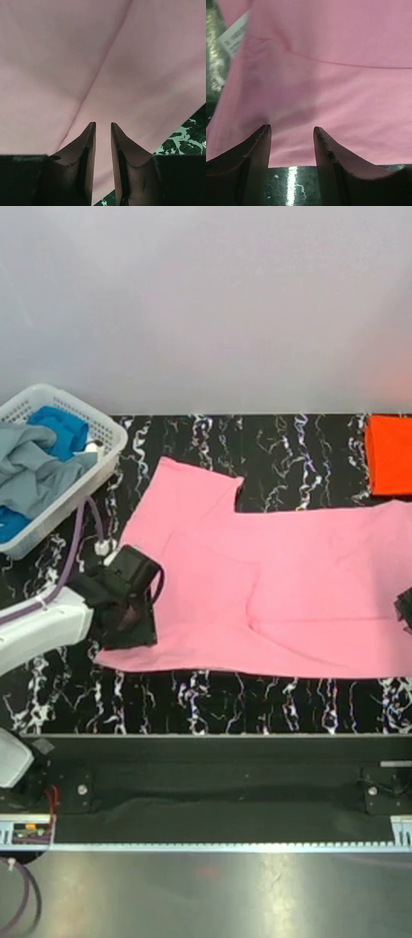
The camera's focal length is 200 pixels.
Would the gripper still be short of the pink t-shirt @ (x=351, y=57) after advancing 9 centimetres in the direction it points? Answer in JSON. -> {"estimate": false}
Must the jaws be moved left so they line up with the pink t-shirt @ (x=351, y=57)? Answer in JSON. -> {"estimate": false}
